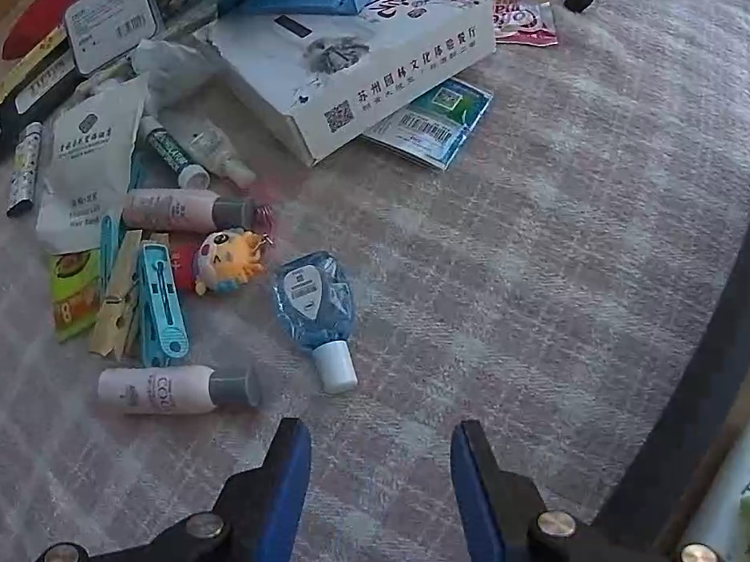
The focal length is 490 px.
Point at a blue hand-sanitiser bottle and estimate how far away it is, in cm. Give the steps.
Location: (308, 289)
Edges: (296, 258), (350, 390)
Apparent size = √((350 − 296)² + (390 − 258)²) = 143 px
Physical size ≈ 5.6 cm
Distance from the camera = focal length × physical size / apparent size = 490 × 5.6 / 143 = 19.2 cm
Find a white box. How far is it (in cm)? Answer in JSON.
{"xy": [318, 77], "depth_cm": 19.1}
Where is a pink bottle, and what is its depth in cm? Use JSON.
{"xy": [153, 206], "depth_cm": 21.4}
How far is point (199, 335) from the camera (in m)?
0.207
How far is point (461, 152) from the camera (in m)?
0.222
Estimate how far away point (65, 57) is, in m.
0.303
